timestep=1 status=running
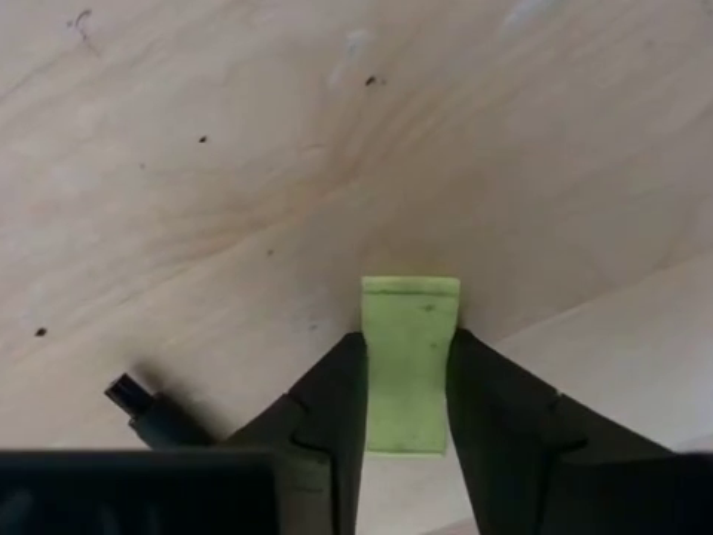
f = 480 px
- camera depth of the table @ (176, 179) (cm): 9.6
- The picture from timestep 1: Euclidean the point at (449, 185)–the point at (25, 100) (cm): 8.3
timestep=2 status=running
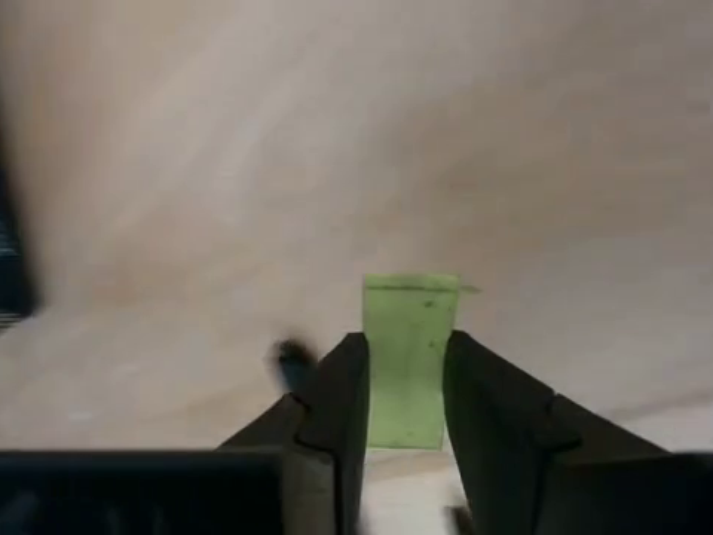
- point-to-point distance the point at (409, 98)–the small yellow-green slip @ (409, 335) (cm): 5.4
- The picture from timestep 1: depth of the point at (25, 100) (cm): 9.2
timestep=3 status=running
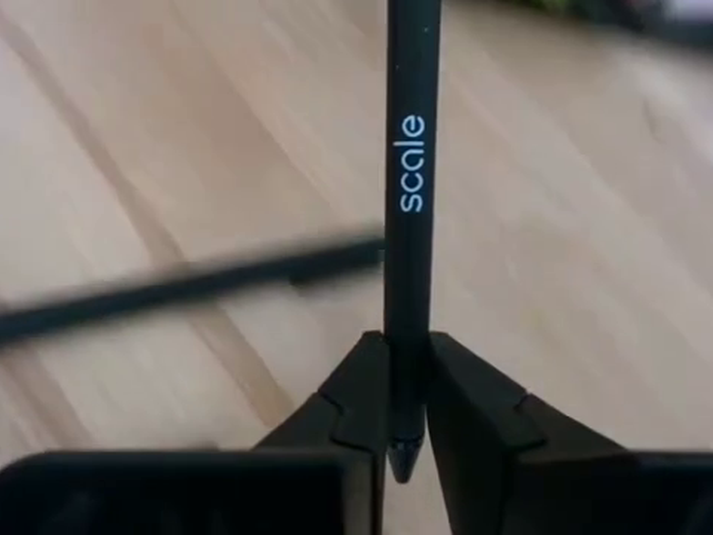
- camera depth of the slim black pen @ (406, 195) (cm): 8.9
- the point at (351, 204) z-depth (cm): 16.2
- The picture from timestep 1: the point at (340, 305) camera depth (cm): 10.5
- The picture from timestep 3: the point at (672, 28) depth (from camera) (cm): 20.6
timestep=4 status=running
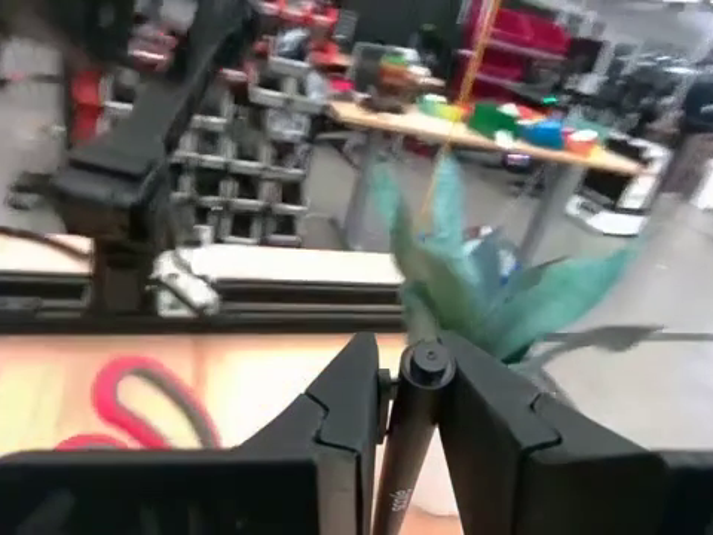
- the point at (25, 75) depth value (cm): 216.7
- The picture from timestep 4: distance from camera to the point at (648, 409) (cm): 198.3
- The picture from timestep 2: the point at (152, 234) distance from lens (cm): 16.1
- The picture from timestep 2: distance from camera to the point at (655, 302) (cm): 11.5
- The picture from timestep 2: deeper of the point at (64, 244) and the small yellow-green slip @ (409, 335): point at (64, 244)
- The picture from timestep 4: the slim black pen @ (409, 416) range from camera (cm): 9.6
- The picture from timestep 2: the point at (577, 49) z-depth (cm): 9.5
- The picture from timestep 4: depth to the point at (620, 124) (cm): 372.0
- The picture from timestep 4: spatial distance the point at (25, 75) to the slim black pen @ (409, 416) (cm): 272.4
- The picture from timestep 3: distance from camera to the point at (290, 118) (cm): 16.7
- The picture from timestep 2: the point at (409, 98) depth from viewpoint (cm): 11.1
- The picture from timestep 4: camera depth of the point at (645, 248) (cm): 383.1
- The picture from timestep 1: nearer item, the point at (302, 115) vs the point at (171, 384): point at (302, 115)
